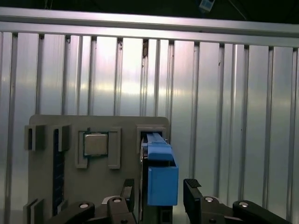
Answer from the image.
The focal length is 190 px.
> Determine whether the processor chip at (96, 144) is wider than 4.3cm.
No
